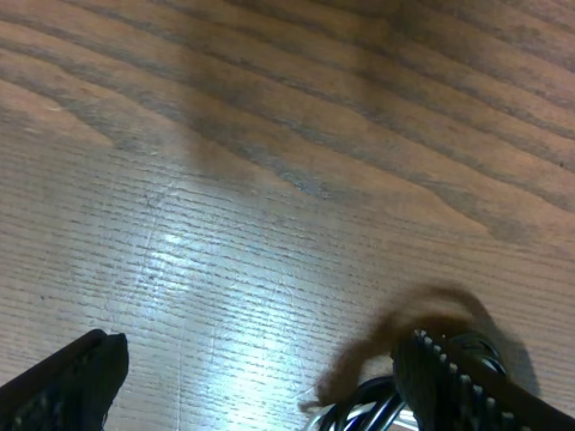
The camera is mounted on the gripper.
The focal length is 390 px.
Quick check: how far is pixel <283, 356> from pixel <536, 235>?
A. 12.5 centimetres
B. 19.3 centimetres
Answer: A
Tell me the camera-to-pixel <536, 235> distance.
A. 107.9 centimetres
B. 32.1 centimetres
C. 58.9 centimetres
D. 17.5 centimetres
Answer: D
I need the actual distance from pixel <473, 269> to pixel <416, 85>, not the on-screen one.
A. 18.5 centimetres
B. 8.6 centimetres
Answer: B
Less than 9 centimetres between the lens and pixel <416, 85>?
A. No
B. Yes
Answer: A
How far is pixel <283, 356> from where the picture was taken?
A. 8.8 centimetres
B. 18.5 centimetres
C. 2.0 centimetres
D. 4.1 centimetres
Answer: B
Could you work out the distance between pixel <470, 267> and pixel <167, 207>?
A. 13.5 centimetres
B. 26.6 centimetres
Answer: A
